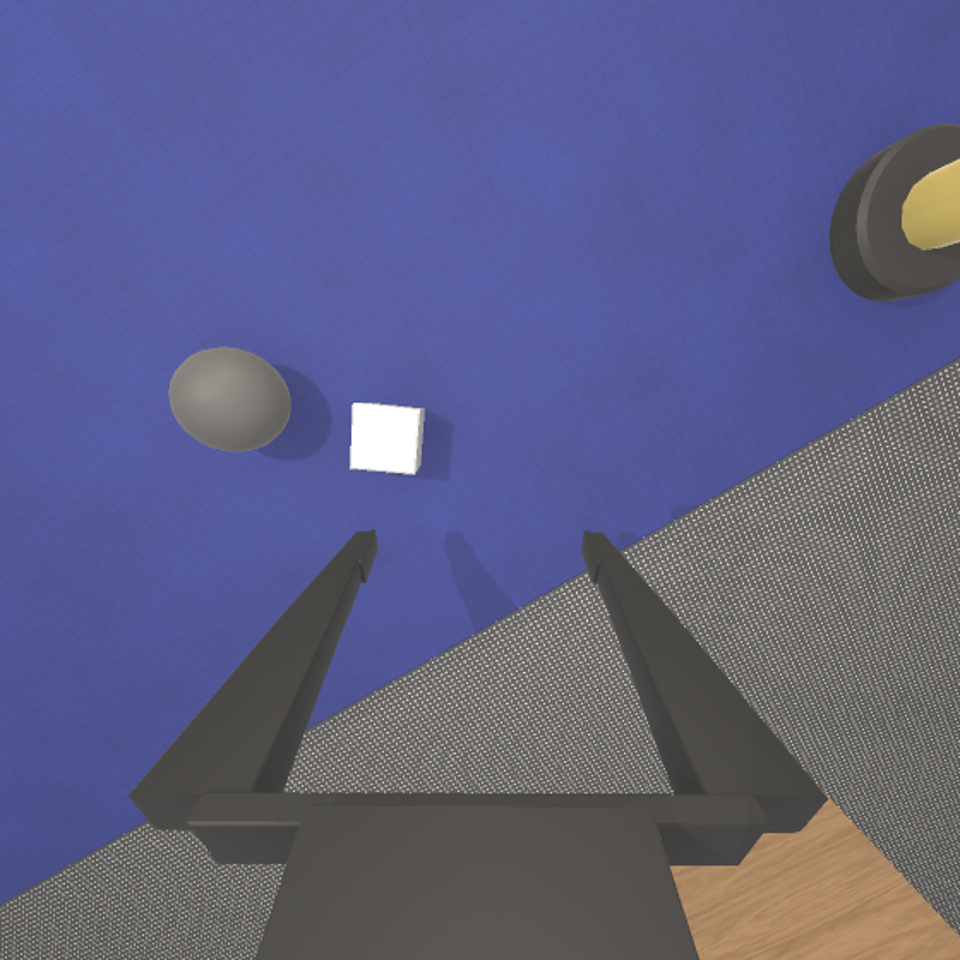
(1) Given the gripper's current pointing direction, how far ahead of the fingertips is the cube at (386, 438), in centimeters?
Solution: 4.9 centimeters
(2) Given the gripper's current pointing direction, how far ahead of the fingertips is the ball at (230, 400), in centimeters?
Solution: 3.4 centimeters
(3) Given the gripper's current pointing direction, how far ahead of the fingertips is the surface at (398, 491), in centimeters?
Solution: 7.3 centimeters
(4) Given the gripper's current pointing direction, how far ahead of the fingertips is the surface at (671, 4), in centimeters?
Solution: 15.9 centimeters
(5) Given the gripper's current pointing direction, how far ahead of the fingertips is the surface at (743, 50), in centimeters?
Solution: 15.6 centimeters
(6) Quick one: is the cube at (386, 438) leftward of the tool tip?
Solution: Yes
